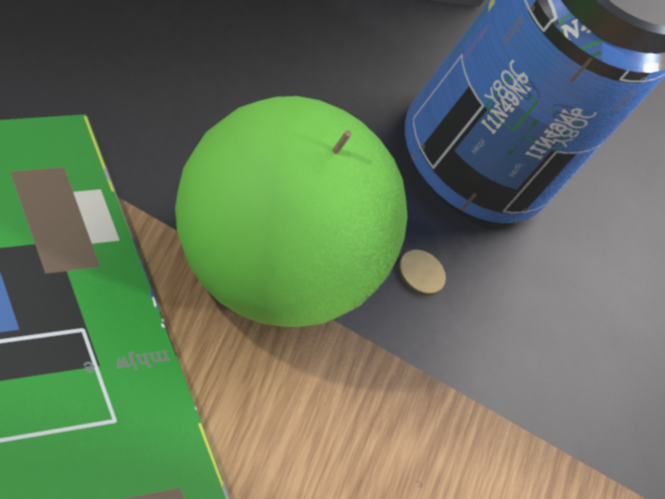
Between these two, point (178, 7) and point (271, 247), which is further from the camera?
point (178, 7)

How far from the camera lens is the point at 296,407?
612 millimetres

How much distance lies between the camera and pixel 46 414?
558 millimetres

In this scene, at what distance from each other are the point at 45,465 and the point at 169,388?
0.054m

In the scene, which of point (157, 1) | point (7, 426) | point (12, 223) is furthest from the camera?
point (157, 1)

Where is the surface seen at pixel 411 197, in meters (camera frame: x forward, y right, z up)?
(0.690, 0.031, 0.020)

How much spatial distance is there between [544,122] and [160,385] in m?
0.173

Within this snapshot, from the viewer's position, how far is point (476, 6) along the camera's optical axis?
76.6 cm

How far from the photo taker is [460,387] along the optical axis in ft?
2.128

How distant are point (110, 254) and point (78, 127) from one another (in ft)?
0.173

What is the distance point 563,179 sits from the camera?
679 millimetres

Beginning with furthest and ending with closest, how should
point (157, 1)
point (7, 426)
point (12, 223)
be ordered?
point (157, 1)
point (12, 223)
point (7, 426)

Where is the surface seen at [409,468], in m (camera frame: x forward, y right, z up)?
(0.618, 0.027, -0.076)

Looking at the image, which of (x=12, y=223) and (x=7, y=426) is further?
(x=12, y=223)

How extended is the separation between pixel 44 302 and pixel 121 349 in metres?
0.030

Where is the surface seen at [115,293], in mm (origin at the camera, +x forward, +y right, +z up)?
(594, -73, -15)

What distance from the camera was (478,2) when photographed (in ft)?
2.508

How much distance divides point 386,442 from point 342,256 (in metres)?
0.080

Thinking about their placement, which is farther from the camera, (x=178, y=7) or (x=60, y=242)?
(x=178, y=7)

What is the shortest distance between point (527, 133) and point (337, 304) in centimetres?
11.0

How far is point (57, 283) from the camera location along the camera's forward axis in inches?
23.09

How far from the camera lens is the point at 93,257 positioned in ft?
1.962

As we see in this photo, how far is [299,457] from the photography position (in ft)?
1.973
